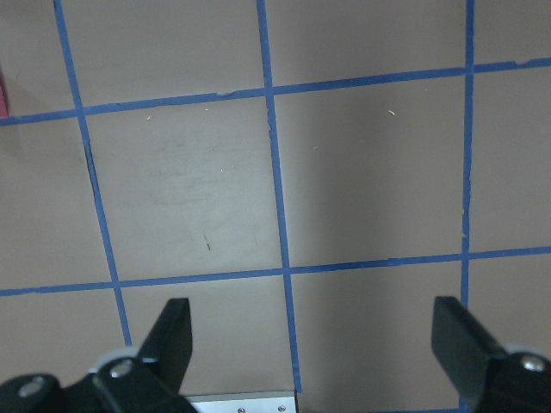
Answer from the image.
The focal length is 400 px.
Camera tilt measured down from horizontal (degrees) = 78 deg
